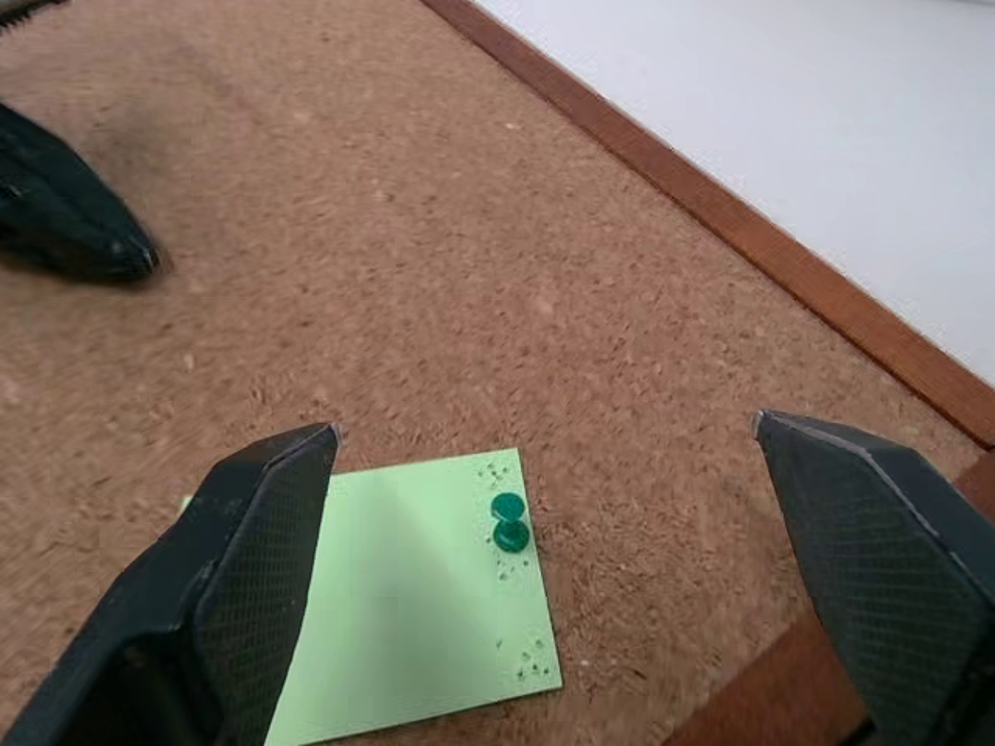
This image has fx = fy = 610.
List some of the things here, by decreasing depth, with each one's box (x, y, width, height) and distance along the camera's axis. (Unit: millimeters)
cork board: [0, 0, 978, 746], 184 mm
green push pin: [491, 493, 39, 60], 127 mm
green paper note: [266, 449, 295, 297], 120 mm

